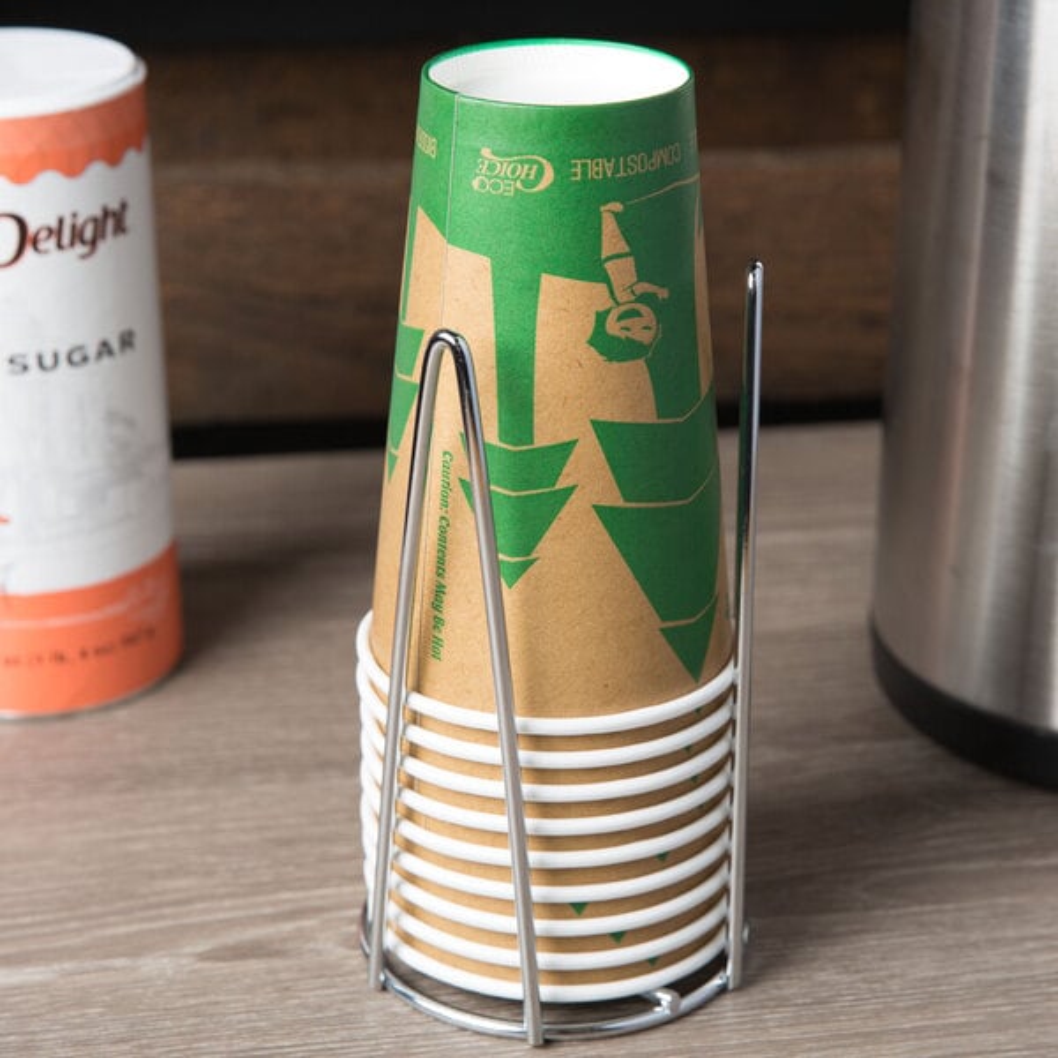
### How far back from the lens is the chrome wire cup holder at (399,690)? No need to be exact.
66 centimetres from the camera.

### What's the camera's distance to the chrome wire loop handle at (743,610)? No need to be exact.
68 centimetres or so.

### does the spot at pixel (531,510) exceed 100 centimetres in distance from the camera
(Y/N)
N

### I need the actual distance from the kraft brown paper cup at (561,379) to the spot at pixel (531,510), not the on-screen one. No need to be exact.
That's roughly 3 centimetres.

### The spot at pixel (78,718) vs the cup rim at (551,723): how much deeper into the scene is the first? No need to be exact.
About 19 centimetres.

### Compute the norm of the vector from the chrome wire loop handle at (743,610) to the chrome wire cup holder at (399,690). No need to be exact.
My estimate is 9 centimetres.

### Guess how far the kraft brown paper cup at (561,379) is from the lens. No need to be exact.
The camera is 64 centimetres from the kraft brown paper cup at (561,379).

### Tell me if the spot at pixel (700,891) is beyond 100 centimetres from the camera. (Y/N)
N

